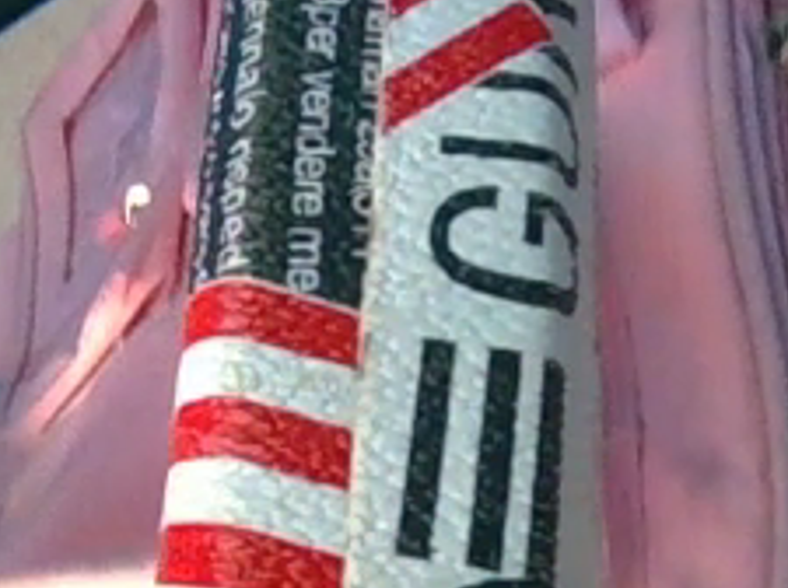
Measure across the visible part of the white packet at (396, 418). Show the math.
Physical size ~ 2.5 cm
Endpoints: (176, 418), (597, 418)
Size in the image = 597 - 176 = 421 px
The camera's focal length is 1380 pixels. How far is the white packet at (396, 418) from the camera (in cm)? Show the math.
Depth = focal length * physical size / size in the image = 1380 * 2.5 / 421 = 8.2 cm
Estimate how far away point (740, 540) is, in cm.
22.8
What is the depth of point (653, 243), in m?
0.255
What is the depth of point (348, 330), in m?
0.080
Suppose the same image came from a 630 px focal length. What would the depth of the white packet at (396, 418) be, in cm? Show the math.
Depth = focal length * physical size / size in the image = 630 * 2.5 / 421 = 3.7 cm
